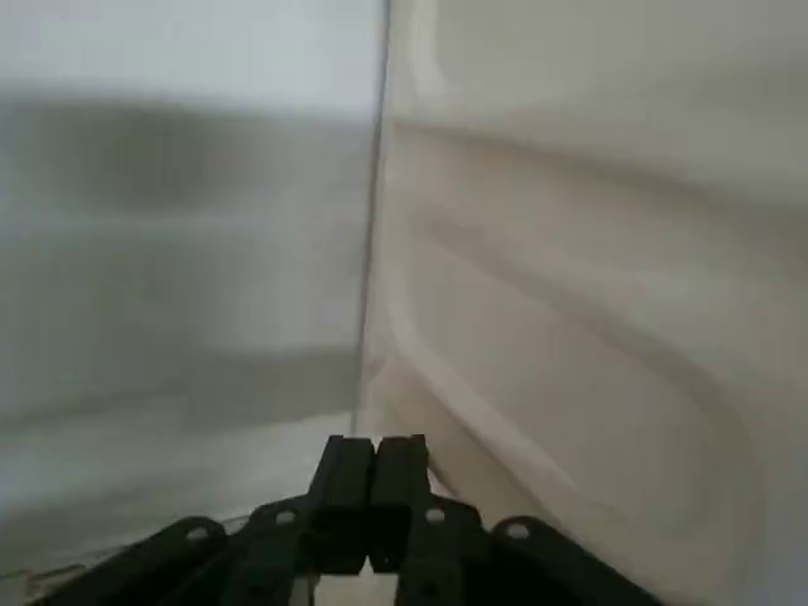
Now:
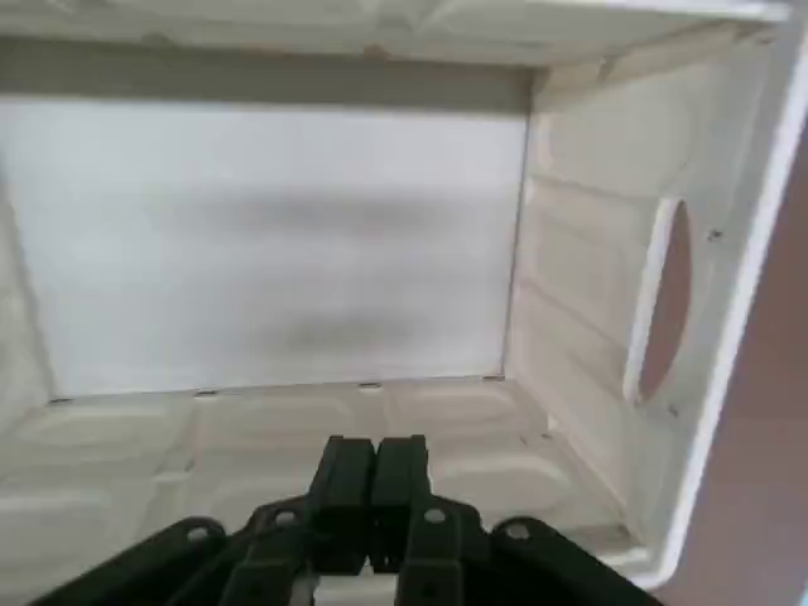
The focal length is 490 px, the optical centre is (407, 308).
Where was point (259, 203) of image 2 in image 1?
out of view
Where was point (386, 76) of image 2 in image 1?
out of view
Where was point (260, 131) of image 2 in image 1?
out of view
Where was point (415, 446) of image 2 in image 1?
on the gripper
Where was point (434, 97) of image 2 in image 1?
out of view
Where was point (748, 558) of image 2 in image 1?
out of view
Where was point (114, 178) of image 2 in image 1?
out of view
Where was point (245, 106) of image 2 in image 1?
out of view
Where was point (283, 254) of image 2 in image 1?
out of view
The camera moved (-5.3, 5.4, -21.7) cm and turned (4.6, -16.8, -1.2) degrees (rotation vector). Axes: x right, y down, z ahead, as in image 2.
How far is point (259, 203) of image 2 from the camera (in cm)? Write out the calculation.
Same point in image 1: out of view, so can't triangulate
Depth by eye ~ 34.5 cm
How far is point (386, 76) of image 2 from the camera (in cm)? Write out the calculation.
Same point in image 1: out of view, so can't triangulate
Depth by eye ~ 33.1 cm
